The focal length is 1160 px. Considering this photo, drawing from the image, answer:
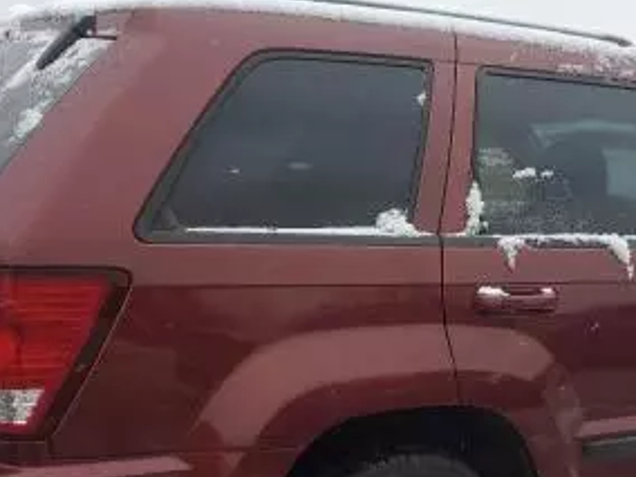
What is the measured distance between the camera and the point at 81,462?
2.46m

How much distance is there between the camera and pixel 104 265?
8.16 feet

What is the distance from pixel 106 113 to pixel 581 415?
150 cm

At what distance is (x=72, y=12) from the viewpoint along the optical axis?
2.95 meters

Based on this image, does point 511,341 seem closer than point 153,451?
No

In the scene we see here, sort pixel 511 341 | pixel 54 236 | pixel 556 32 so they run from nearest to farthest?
pixel 54 236
pixel 511 341
pixel 556 32

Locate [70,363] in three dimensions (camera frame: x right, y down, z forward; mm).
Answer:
(-514, 263, 2456)

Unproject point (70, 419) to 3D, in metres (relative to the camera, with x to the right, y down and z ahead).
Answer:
(-0.52, 0.38, 2.46)

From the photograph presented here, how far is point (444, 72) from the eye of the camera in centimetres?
310

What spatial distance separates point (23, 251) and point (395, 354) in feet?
2.93

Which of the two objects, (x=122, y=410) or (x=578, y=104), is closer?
(x=122, y=410)

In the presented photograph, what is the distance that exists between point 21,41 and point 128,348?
1.01 metres

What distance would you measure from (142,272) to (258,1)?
792 millimetres

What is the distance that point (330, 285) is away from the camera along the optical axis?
107 inches

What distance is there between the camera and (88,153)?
258 cm

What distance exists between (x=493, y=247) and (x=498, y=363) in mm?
309

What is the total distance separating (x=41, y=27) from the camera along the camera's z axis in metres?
3.06

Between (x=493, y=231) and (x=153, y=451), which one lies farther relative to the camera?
(x=493, y=231)

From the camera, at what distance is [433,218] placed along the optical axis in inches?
117

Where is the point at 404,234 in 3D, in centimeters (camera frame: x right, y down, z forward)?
(22, -1, 290)

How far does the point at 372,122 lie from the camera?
2956 mm

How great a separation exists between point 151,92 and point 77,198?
0.31 meters

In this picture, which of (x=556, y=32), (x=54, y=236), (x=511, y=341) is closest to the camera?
(x=54, y=236)
